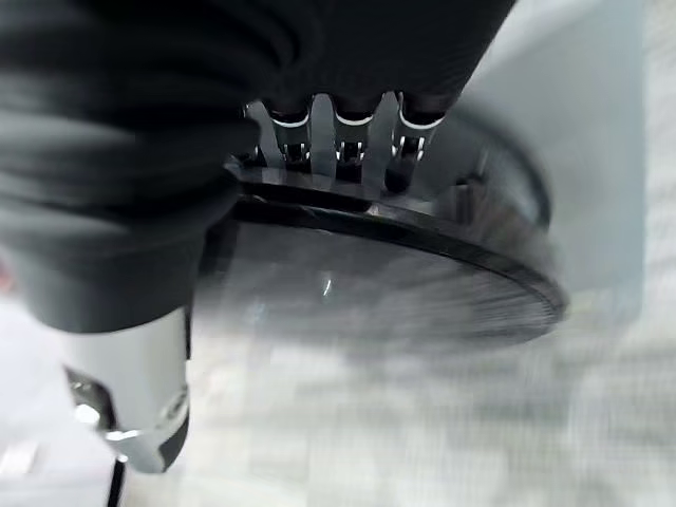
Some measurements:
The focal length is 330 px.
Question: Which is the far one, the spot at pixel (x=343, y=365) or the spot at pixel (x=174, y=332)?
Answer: the spot at pixel (x=343, y=365)

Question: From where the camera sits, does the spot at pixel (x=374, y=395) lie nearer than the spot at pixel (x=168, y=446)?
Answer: nope

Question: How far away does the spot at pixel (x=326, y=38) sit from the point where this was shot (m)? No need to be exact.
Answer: 0.06m

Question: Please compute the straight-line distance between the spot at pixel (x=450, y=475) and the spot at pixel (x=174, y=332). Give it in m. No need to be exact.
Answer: 0.57m

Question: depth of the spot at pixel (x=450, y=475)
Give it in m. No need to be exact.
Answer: 0.50m

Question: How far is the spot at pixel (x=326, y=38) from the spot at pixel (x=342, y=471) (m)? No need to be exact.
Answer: 0.70m

